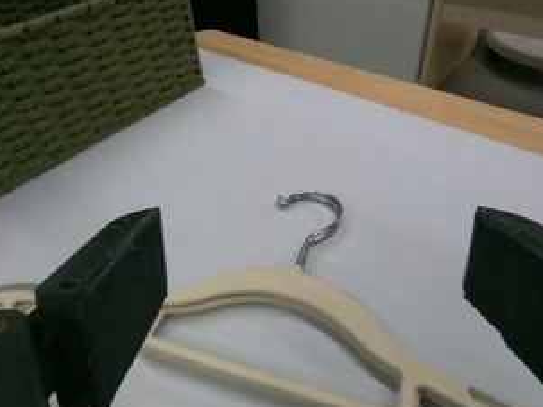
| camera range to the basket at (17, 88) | 32 cm |
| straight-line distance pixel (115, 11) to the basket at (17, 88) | 11 cm |
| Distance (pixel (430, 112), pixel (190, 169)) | 26 cm |
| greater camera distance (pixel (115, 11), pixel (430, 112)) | pixel (430, 112) |
